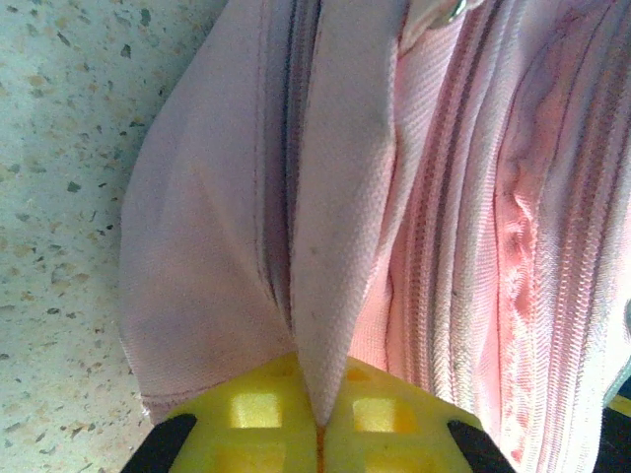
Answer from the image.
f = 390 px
Operator: What's the camera's distance to point <346, 262>?
Robot: 6.9 cm
Operator: Point <256, 320> or point <417, 128>, farther from camera?
Robot: point <256, 320>
Operator: Need depth of point <481, 160> from the camera.
Robot: 10.5 cm
Operator: What's the z-distance of point <56, 130> from the camera?
Robot: 9.6 cm
Operator: Can you measure point <417, 128> to point <256, 320>?
Robot: 5.7 cm
Operator: depth of point <21, 330>
Robot: 9.6 cm
